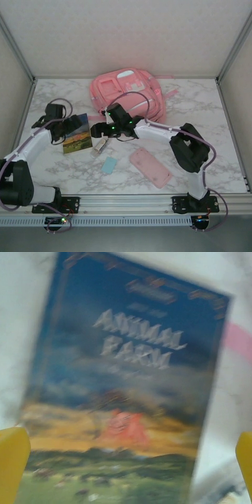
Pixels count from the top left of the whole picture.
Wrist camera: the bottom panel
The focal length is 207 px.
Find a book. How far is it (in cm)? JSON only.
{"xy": [126, 383], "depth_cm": 17.7}
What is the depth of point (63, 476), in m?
0.17
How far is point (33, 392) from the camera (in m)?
0.15
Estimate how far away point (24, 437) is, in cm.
9.3
